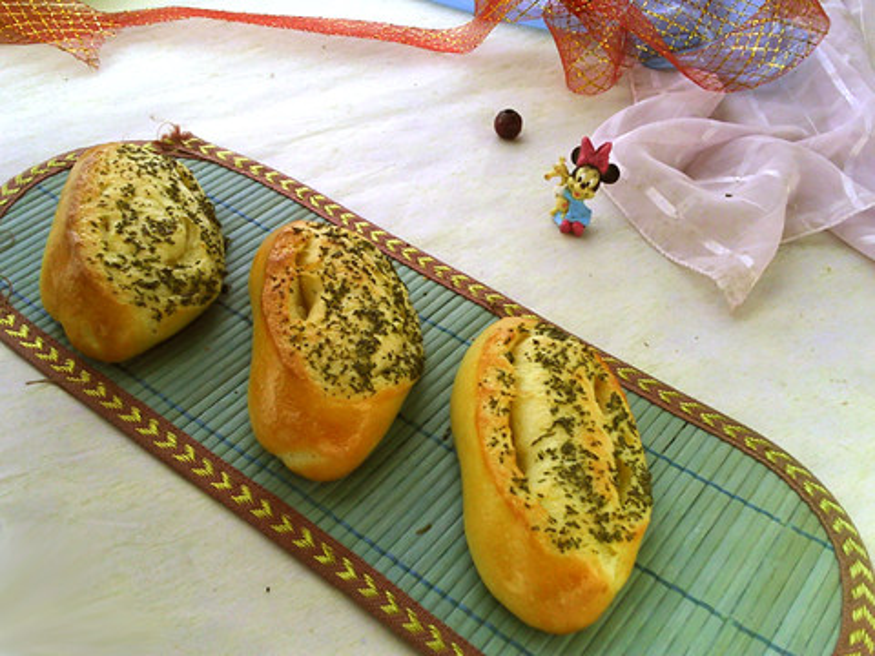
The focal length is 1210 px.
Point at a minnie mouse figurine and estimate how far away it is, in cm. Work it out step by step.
Position in the image: (580, 184)
Opposite edges: (562, 232), (606, 143)
Apparent size = sqrt((606 - 562)^2 + (232 - 143)^2) = 99 px
Real size ≈ 4.3 cm
Distance = focal length * real size / apparent size = 1210 * 4.3 / 99 = 52.6 cm
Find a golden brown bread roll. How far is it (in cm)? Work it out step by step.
Position in the image: (549, 472)
Opposite edges: (520, 319), (575, 629)
Apparent size = sqrt((575 - 520)^2 + (629 - 319)^2) = 315 px
Real size ≈ 10.6 cm
Distance = focal length * real size / apparent size = 1210 * 10.6 / 315 = 40.7 cm
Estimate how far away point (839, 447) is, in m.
0.47
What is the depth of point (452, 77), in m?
0.62
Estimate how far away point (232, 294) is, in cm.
49.0
